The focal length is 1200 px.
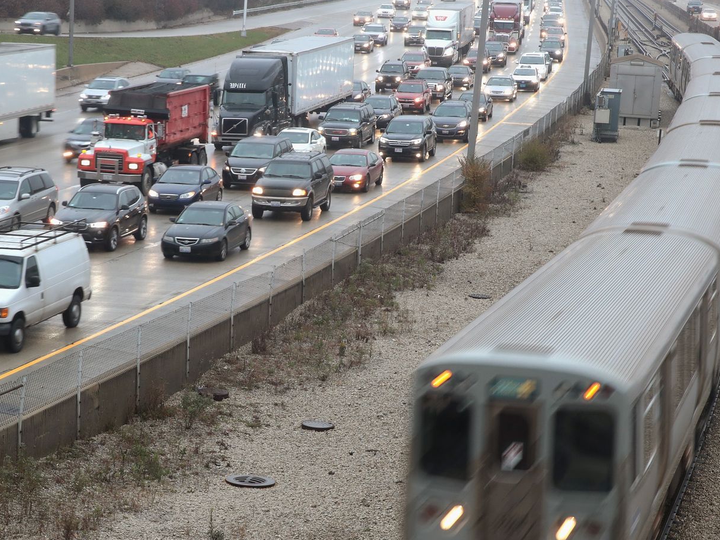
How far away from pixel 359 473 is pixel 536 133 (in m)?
36.4

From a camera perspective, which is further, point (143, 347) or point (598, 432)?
point (143, 347)

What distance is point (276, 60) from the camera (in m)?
47.8

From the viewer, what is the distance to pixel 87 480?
15439mm

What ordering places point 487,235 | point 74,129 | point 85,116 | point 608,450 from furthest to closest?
point 85,116 > point 74,129 > point 487,235 > point 608,450

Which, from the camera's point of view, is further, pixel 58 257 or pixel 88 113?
pixel 88 113

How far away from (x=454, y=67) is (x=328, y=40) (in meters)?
18.8

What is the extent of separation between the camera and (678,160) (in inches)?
933

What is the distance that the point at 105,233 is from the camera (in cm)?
2926

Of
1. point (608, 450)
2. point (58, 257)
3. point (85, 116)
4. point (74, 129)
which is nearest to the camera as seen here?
point (608, 450)

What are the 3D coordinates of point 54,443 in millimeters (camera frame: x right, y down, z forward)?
(-4211, 2398, 16278)

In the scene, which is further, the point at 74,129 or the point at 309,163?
the point at 74,129

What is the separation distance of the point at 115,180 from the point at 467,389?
28.0 m

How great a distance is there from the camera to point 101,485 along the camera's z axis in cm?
1537

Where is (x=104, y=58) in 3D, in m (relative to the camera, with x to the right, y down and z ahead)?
(-15.75, -13.02, 73.01)

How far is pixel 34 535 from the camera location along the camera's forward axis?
13378mm

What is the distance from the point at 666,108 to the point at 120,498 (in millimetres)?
58709

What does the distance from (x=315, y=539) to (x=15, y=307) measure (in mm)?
9122

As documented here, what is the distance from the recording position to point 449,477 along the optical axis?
33.9 feet

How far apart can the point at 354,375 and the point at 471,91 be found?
5062cm

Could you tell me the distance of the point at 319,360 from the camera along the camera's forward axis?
21.8 meters

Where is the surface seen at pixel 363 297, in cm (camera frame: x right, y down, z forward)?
(8, 61, 2632)

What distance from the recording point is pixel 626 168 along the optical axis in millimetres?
47219
